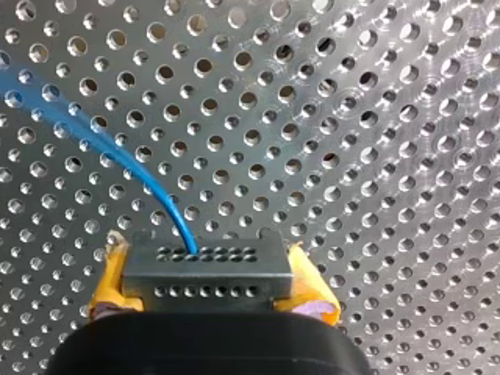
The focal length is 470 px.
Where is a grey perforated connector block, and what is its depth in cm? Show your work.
Pixel: (232, 277)
Opposite edges: (124, 272), (289, 270)
Apparent size = sqrt((289 - 124)^2 + (272 - 270)^2) = 165 px
Real size ≈ 4.3 cm
Distance = focal length * real size / apparent size = 470 * 4.3 / 165 = 12.2 cm
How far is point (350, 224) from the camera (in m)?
0.273
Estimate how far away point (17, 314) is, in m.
0.310
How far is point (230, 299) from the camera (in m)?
0.122
